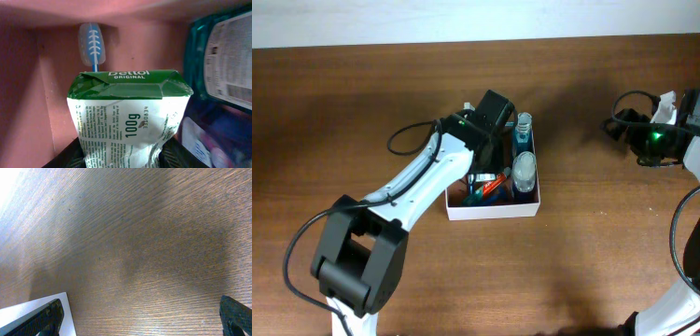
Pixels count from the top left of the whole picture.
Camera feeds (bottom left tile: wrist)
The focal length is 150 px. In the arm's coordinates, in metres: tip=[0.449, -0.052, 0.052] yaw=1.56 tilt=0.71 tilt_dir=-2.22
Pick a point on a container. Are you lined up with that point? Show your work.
Container: at (25, 307)
Going straight down, the gripper lands at: (172, 286)
Gap right in the image ~ -0.187 m
Gap up in the image ~ -0.046 m
Image right, in the arm's axes = (cos(yaw), sin(yaw)) = (cos(1.56), sin(1.56)) = (0.011, 1.000)
Image up, in the arm's axes = (-sin(yaw), cos(yaw)) = (-1.000, 0.011)
Move = gap right * image right + gap up * image up = -0.187 * (0.011, 1.000) + (-0.046) * (-1.000, 0.011) = (0.044, -0.188) m
Goal = tip + move = (0.449, -0.052) + (0.044, -0.188) = (0.493, -0.240) m
Length of the move = sqrt(0.044**2 + (-0.188)**2) = 0.193 m
Lined up (within 0.02 m)? 0.193 >= 0.02, so no
